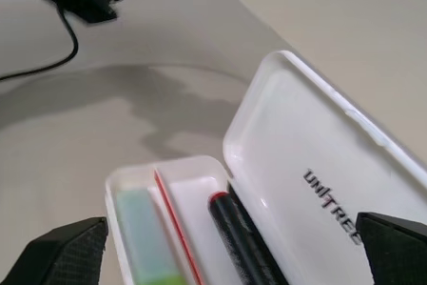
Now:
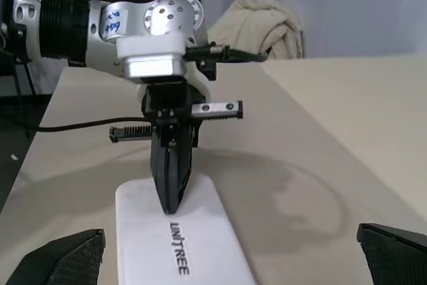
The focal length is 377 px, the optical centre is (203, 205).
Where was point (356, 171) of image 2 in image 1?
hidden
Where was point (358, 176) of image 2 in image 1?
hidden
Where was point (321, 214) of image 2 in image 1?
hidden
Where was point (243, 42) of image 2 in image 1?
out of view
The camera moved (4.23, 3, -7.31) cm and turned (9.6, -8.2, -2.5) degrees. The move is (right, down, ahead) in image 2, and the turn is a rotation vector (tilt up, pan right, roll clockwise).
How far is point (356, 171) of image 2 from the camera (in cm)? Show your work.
In image 1: hidden, so can't triangulate
Depth ~ 42.6 cm
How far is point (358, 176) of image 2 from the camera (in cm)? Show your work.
In image 1: hidden, so can't triangulate
Depth ~ 41.4 cm
